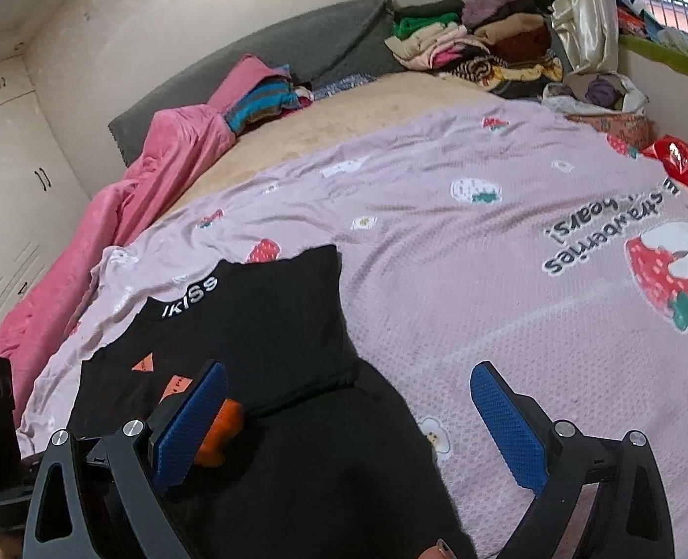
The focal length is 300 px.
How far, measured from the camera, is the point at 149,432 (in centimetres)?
6.3

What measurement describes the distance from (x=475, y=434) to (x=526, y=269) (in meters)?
0.15

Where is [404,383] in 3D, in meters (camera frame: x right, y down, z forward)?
(0.041, 0.071, 0.194)

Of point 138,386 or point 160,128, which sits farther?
point 160,128

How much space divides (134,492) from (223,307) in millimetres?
286

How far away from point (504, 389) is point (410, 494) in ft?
0.30

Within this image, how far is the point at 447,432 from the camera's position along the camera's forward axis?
158 mm

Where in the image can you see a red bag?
(682, 159)

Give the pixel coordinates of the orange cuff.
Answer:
(221, 430)

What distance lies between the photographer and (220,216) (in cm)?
56.3

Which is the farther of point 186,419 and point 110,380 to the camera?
point 110,380

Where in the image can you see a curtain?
(583, 12)

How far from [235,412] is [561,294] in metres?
0.26

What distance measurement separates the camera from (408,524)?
0.385 ft

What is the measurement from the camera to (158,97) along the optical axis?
153.5 centimetres

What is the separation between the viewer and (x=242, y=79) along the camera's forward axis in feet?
4.52

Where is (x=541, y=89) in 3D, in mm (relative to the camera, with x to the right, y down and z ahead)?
(1024, -995, 1087)

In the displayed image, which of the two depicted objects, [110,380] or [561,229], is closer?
[561,229]

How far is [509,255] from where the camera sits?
0.797 feet

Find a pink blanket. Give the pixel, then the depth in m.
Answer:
(120,213), 0.814 m

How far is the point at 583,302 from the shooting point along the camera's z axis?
7.03 inches
